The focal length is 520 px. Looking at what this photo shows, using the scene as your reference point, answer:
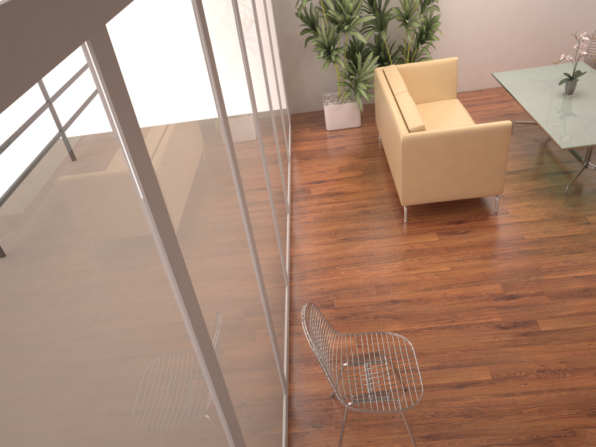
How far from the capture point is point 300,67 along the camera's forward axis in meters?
6.73

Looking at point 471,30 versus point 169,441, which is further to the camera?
point 471,30

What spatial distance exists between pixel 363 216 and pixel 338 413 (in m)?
2.16

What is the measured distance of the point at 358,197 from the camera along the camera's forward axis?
5.03 meters

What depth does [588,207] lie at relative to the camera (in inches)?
174

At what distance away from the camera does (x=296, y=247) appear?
448 centimetres

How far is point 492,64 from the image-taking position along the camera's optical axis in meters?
6.72

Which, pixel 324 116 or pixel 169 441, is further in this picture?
pixel 324 116

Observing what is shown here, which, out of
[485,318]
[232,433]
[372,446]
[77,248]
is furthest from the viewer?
[485,318]

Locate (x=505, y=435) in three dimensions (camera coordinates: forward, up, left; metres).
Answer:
(2.74, -1.16, -1.14)

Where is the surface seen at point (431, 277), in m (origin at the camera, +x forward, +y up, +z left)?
(3.92, -0.41, -1.01)

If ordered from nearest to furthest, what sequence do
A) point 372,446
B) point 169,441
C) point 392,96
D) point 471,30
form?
1. point 169,441
2. point 372,446
3. point 392,96
4. point 471,30

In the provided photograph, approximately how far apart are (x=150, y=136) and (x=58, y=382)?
26.1 inches

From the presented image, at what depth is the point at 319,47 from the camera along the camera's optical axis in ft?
19.2

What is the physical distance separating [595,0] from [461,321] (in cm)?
492

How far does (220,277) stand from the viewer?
1.73 metres

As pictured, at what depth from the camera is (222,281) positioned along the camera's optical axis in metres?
1.74

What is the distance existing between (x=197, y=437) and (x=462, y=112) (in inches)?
188

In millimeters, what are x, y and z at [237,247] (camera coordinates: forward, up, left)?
(2099, -97, 244)

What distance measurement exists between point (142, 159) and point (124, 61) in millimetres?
202

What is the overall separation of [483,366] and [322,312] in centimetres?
116

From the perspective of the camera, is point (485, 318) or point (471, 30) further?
point (471, 30)

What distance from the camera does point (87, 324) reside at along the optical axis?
31.0 inches
